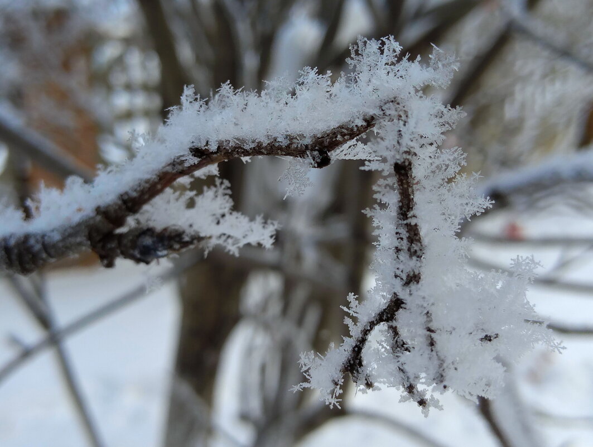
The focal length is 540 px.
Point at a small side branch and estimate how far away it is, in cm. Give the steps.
Position in the image: (408, 282)
Endpoints: (371, 387), (412, 155)
Size in pixels = √((412 - 371)² + (387 - 155)²) = 236 px
True size ≈ 4.8 cm
Depth = focal length × true size / size in pixels = 540 × 4.8 / 236 = 11.0 cm
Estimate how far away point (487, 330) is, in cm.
11.6
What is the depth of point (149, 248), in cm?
15.6
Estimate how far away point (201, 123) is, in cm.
12.7
